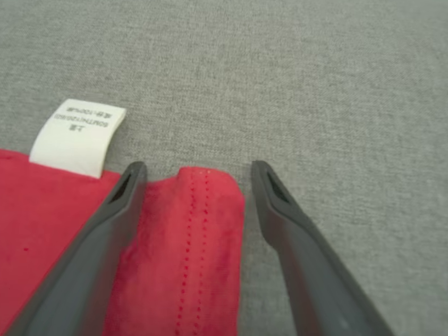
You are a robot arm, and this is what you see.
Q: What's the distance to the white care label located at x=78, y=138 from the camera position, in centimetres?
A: Somewhere near 9.7 cm.
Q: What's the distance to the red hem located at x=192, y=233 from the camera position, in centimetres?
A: Somewhere near 8.6 cm.
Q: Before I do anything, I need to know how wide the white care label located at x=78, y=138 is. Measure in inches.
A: 1.1 in wide.
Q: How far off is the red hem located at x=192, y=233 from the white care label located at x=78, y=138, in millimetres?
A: Just about 54 mm.
